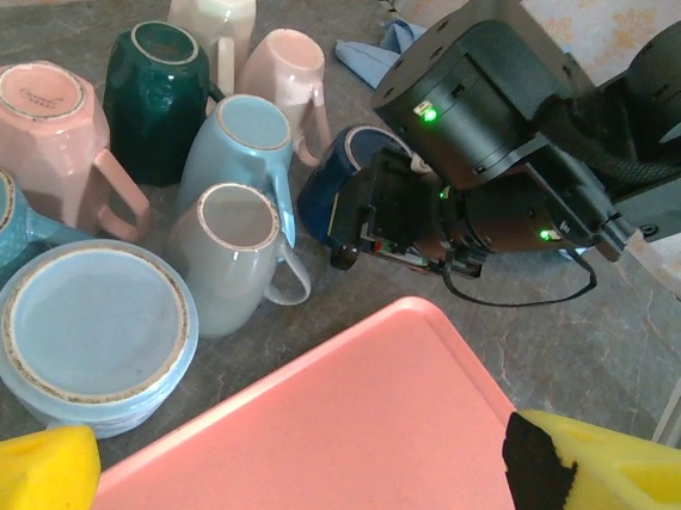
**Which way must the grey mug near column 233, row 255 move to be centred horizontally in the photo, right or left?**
right

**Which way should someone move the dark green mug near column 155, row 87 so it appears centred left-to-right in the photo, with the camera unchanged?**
right

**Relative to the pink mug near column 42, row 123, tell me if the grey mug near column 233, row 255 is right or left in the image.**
right

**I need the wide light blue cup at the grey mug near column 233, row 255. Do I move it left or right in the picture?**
right

